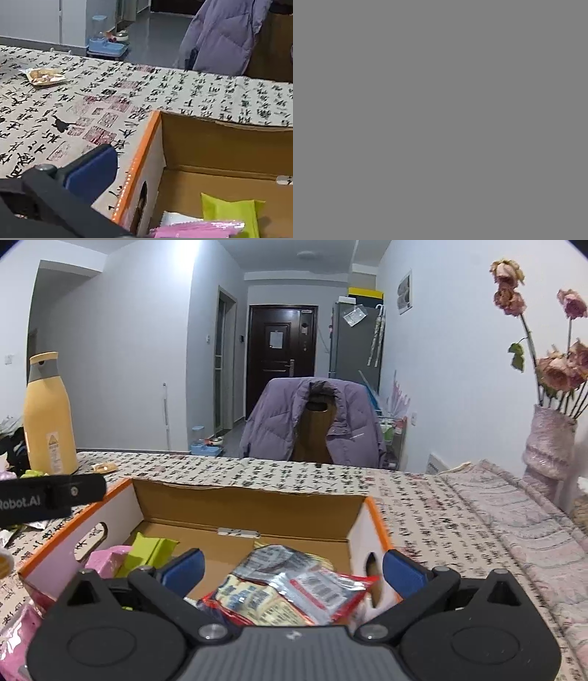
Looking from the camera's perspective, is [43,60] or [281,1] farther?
[281,1]

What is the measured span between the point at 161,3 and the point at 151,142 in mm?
4628

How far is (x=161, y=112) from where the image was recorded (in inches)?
13.31

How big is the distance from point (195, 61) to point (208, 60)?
58 millimetres

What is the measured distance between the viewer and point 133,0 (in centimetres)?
396.4

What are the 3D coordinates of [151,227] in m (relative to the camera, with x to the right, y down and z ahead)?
(0.001, 0.096, 0.293)

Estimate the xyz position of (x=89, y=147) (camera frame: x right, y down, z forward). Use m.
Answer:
(-0.068, 0.034, 0.401)

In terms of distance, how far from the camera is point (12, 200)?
0.095 m

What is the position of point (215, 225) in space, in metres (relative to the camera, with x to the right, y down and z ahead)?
(0.047, 0.078, 0.234)

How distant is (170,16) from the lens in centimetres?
455.7

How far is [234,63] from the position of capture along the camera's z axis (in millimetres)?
1114

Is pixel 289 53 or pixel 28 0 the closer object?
pixel 289 53

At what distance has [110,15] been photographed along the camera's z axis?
3.290 meters

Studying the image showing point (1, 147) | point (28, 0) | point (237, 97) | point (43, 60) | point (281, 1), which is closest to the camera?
point (1, 147)

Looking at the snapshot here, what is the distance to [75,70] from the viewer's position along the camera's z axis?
0.611m

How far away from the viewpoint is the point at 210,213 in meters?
0.264

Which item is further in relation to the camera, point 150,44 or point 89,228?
point 150,44

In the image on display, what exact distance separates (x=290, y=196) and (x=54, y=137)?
28.0cm

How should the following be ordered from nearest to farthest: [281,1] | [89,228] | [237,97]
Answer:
[89,228]
[237,97]
[281,1]

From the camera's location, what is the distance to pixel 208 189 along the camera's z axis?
1.113 feet

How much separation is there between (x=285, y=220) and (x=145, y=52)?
9.367 feet

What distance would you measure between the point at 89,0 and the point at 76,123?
8.182ft

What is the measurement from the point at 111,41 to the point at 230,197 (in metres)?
2.703
